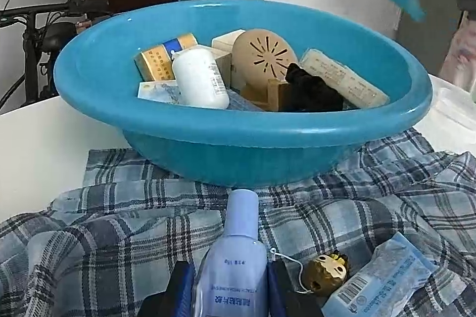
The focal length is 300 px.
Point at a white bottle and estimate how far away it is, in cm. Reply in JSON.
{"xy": [198, 77], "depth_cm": 24.2}
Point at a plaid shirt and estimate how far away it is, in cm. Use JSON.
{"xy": [57, 268], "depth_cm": 14.2}
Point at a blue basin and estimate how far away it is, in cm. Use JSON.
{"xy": [181, 149], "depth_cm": 19.2}
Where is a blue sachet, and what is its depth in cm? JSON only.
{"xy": [379, 293], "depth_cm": 15.4}
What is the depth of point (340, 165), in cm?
26.4
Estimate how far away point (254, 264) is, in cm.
11.6
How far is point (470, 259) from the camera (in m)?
0.193
